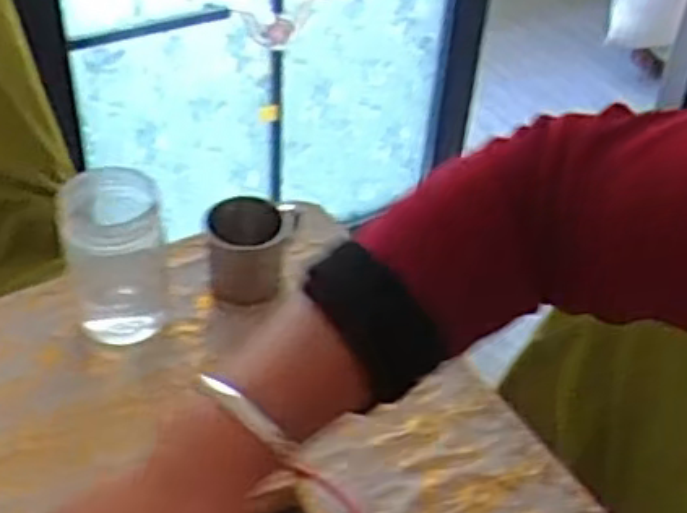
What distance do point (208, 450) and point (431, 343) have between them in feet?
0.378

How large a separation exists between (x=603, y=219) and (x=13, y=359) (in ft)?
1.855

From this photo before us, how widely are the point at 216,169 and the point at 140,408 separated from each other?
1.022m

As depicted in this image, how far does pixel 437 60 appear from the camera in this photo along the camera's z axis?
188.7 cm

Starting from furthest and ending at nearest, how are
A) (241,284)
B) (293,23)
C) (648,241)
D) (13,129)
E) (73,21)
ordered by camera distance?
1. (293,23)
2. (73,21)
3. (13,129)
4. (241,284)
5. (648,241)

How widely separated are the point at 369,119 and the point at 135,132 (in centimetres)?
48.7

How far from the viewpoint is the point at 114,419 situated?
2.485 ft

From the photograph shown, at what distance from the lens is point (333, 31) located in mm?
1685

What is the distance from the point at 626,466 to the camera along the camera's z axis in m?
0.864

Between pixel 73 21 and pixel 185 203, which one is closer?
pixel 73 21

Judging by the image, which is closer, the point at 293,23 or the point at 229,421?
the point at 229,421

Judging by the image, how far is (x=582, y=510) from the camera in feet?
2.339

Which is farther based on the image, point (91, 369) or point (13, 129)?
point (13, 129)

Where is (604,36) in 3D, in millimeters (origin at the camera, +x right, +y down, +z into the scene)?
(762, -641, 2750)

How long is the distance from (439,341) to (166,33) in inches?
47.83

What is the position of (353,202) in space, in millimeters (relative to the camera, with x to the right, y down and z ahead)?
(20, -113, 1955)

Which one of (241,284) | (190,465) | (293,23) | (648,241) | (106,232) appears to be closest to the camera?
(190,465)

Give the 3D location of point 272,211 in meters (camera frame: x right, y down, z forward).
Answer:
(-0.065, -0.040, 0.857)

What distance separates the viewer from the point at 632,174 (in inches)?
15.20

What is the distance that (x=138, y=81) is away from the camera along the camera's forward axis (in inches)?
61.63

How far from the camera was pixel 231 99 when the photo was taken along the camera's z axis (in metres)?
1.675

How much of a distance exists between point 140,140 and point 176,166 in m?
0.088

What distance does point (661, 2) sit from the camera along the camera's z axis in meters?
2.750
